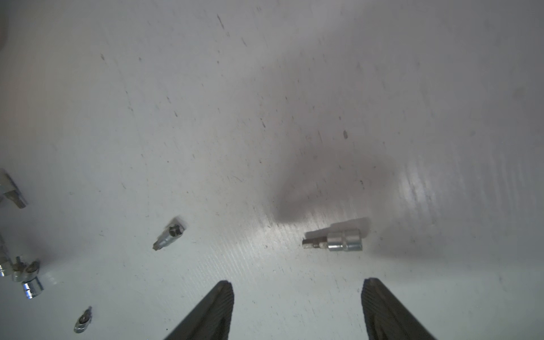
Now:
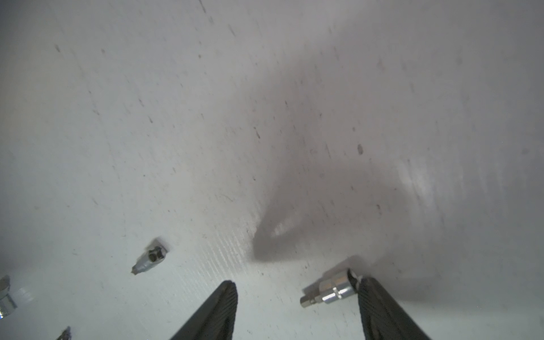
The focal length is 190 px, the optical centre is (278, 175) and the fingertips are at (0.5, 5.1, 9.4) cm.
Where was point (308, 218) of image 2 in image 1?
[305, 194]
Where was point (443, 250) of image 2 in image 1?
[416, 218]
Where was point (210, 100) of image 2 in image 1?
[225, 97]
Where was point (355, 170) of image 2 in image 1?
[342, 152]
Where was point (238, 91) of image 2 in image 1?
[247, 89]
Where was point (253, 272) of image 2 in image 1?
[259, 245]
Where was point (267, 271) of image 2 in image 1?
[271, 244]
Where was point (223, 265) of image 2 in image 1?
[233, 239]
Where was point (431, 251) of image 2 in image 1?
[406, 218]
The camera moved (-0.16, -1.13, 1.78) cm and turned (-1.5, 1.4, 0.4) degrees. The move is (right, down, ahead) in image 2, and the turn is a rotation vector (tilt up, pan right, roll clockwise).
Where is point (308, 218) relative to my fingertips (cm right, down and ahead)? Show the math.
In image 1: (305, 194)
Lens distortion: small
Without the rotation = (305, 194) rotated by (1.5, -1.4, -0.4) degrees = (300, 189)
Parallax in y = 189 - 218 = -29 px
Pixels from centre = 189 - 175 = 14 px
Depth = (focal length * move down - pixels from centre * move ahead) / parallax = (190 * (-1.13) - 14 * 1.78) / (-29) = (-214.7 - 24.92) / (-29) = -239.62 / (-29) = 8.3 cm
Right of the camera = (x - centre x) * depth / focal length = (308 - 278) * 8.3 / 190 = 1.3 cm
Down from the camera = (y - centre y) * depth / focal length = (218 - 175) * 8.3 / 190 = 1.9 cm
From the fingertips = (right, down, depth) - fingertips = (1.3, 1.9, 8.3) - (0.5, 5.1, 9.4) = (0.8, -3.2, -1.1) cm
Is that point where the fingertips would close? no
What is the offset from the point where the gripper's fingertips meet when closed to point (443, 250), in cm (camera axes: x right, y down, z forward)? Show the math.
In image 1: (416, 218)
Lens distortion: small
Without the rotation = (416, 218) rotated by (1.5, -1.4, -0.4) degrees = (409, 211)
Parallax in y = 211 - 250 = -39 px
Pixels from centre = 211 - 175 = 36 px
Depth = (focal length * move down - pixels from centre * move ahead) / parallax = (190 * (-1.13) - 36 * 1.78) / (-39) = (-214.7 - 64.08) / (-39) = -278.78 / (-39) = 7.1 cm
Right of the camera = (x - centre x) * depth / focal length = (443 - 278) * 7.1 / 190 = 6.2 cm
Down from the camera = (y - centre y) * depth / focal length = (250 - 175) * 7.1 / 190 = 2.8 cm
From the fingertips = (right, down, depth) - fingertips = (6.2, 2.8, 7.1) - (0.5, 5.1, 9.4) = (5.7, -2.3, -2.3) cm
Is that point where the fingertips would close? no
